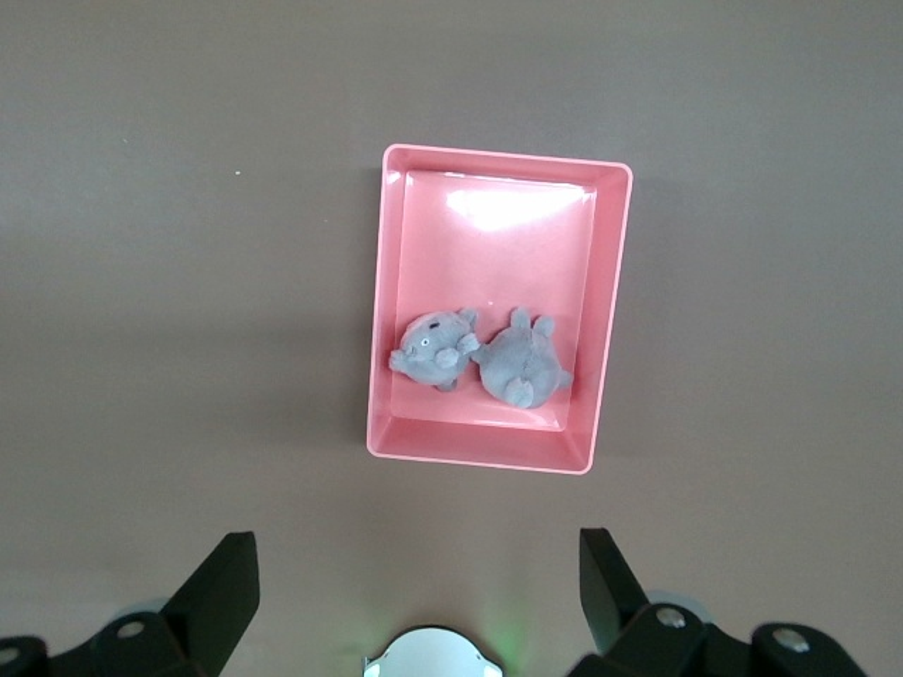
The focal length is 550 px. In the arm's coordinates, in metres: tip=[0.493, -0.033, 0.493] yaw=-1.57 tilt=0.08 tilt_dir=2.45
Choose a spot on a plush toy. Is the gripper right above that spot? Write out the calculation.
Plush toy: at (440, 342)
Spot straight below the gripper: (463, 320)
Offset right in the picture ≈ -0.023 m
Offset up in the picture ≈ -0.018 m
Picture right, in the arm's axes = (cos(yaw), sin(yaw)) = (cos(-1.57), sin(-1.57)) = (0.001, -1.000)
Picture up, in the arm's axes = (-sin(yaw), cos(yaw)) = (1.000, 0.001)
Move = offset right * picture right + offset up * picture up = -0.023 * (0.001, -1.000) + (-0.018) * (1.000, 0.001) = (-0.018, 0.023) m
New position = tip + move = (0.493, -0.033) + (-0.018, 0.023) = (0.475, -0.010) m
Distance to move = sqrt((-0.018)^2 + 0.023^2) = 0.029 m
Lined up (within 0.02 m)? 0.029 >= 0.02, so no
